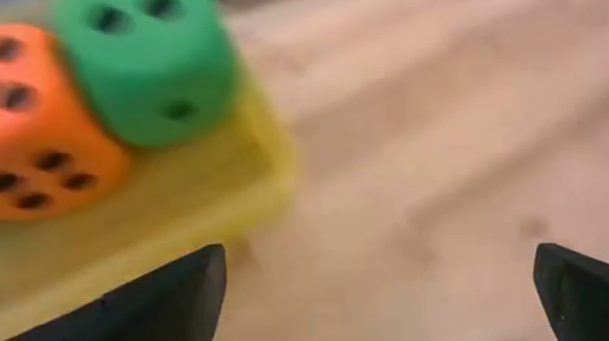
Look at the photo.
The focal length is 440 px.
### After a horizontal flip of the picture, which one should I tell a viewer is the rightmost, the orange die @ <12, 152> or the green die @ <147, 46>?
The orange die

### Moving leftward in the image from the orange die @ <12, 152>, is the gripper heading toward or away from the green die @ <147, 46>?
Away from

